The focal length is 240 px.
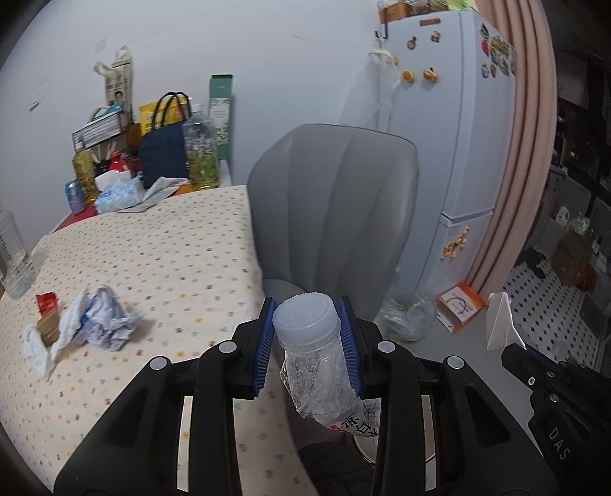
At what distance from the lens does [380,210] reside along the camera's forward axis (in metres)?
0.425

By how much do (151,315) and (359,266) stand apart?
0.391m

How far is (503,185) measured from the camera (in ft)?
2.709

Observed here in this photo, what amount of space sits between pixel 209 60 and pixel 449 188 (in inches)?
42.60

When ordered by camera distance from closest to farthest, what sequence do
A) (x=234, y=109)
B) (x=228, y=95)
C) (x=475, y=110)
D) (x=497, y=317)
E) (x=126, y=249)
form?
(x=497, y=317), (x=126, y=249), (x=475, y=110), (x=228, y=95), (x=234, y=109)

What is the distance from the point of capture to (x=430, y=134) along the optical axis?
2.476ft

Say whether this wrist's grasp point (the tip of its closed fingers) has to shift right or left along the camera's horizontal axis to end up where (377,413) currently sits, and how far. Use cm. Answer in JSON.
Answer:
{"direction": "right", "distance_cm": 4.1}

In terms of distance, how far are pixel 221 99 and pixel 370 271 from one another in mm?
816

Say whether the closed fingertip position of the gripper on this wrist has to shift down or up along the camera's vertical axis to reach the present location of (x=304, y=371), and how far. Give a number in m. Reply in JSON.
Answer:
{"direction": "down", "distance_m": 0.029}

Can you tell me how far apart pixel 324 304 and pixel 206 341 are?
0.555ft

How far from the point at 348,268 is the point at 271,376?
36.1cm

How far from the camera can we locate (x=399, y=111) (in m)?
0.861

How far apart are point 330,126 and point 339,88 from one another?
529mm

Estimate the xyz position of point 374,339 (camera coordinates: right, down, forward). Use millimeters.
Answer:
(26, 36, 81)

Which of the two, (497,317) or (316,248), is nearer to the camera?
(497,317)

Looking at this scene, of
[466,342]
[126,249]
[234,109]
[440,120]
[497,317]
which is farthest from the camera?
[466,342]

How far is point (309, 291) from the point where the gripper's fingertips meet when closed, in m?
0.571

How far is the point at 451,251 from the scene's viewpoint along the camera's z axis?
0.894 metres

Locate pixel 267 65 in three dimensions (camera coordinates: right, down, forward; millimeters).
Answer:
(-158, -755, 768)

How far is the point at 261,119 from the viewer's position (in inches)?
35.37

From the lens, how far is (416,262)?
3.333 feet

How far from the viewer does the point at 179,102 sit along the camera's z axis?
544 millimetres

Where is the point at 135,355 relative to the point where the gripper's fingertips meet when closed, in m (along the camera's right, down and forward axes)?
(-0.184, 0.086, 0.054)

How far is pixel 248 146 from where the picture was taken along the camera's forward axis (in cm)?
94.7

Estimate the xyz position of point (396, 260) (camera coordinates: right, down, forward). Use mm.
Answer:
(160, 28, 390)

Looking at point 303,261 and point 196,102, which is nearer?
point 303,261

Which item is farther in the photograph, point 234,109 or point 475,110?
point 234,109
